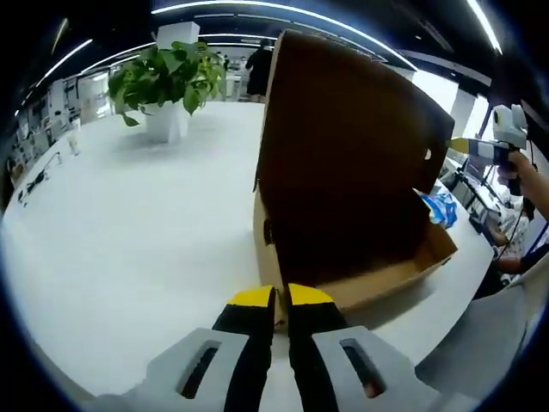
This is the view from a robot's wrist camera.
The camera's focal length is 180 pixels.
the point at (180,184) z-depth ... 32.1 centimetres.
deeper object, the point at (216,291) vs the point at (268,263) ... The point at (216,291).
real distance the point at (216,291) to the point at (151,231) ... 14.1 centimetres.
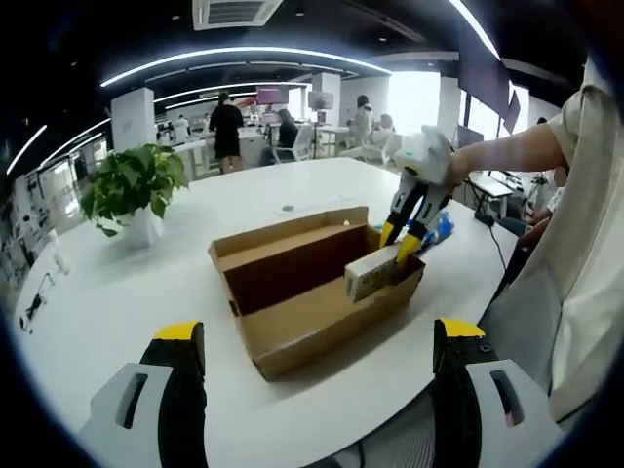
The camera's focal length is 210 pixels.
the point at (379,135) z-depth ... 273.4 centimetres.
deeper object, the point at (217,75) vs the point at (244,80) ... The point at (244,80).
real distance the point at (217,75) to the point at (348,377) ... 684.0 centimetres.
